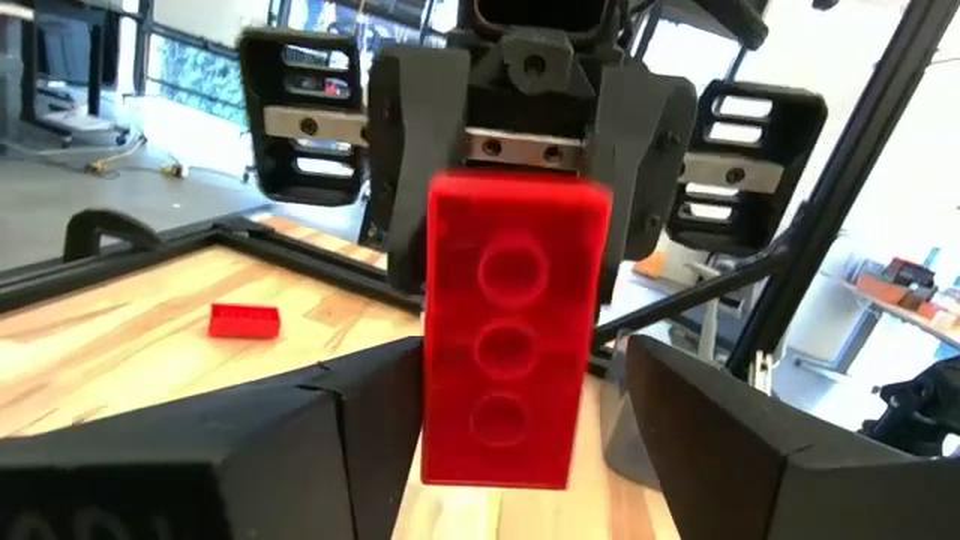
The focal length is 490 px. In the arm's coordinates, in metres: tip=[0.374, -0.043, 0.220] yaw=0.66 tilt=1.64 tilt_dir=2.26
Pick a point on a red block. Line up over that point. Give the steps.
Red block: pixel (515, 222)
Going straight down, the gripper lands: below the image
Error right in the image ≈ -0.015 m
Error up in the image ≈ -0.011 m (measured in the arm's xy plane; from this camera angle, the point appears above the landing spot)
Image right, in the arm's axes = (cos(yaw), sin(yaw)) = (cos(0.66), sin(0.66)) = (0.790, 0.613)
Image up, in the arm's axes = (-sin(yaw), cos(yaw)) = (-0.613, 0.790)
Move = error right · image right + error up · image up = -0.015 · (0.790, 0.613) + (-0.011) · (-0.613, 0.790) = (-0.005, -0.018) m
Target = tip + move = (0.374, -0.043) + (-0.005, -0.018) = (0.369, -0.061) m
Length of the move = √((-0.005)² + (-0.018)²) = 0.019 m
Lined up before the move (within 0.02 m)? 0.019 < 0.02, so yes
